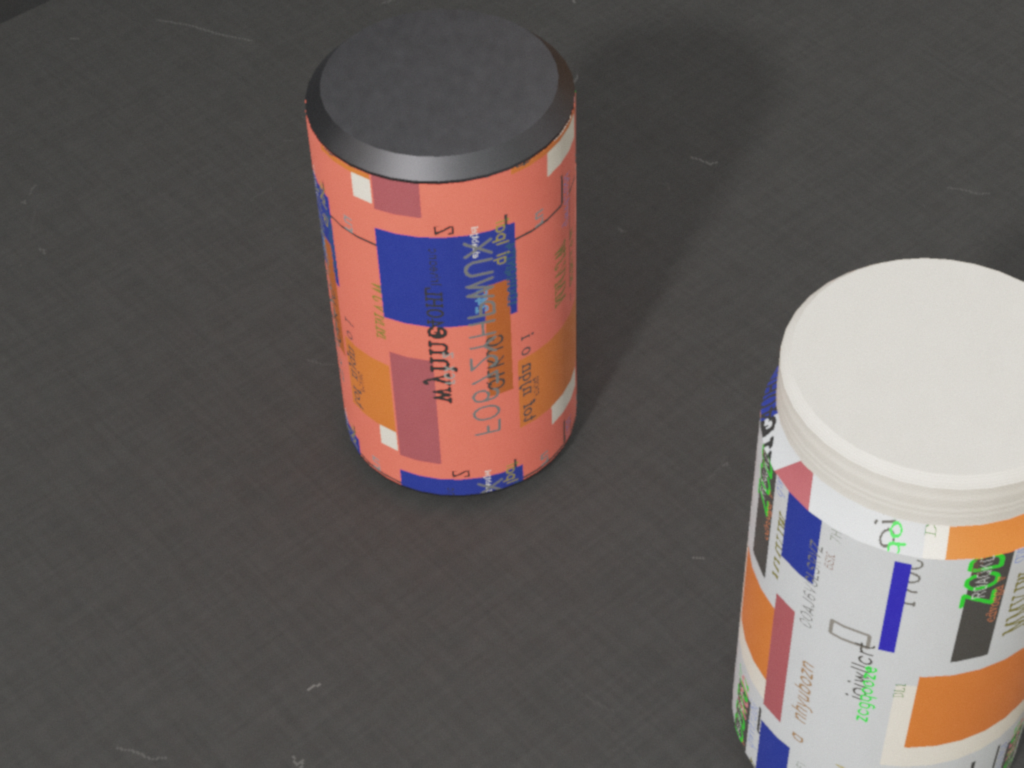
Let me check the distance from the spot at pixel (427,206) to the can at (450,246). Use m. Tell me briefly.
Straight line: 0.014 meters.
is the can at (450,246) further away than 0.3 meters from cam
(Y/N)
Y
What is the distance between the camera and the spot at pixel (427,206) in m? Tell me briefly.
Around 0.454 meters.
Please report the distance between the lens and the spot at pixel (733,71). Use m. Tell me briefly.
The spot at pixel (733,71) sits about 0.665 meters away.
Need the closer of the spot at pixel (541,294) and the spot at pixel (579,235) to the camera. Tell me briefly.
The spot at pixel (541,294), it seems.
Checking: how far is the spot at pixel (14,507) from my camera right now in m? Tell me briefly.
The spot at pixel (14,507) sits about 0.538 meters away.
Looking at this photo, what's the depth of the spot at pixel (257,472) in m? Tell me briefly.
It's 0.544 meters away.
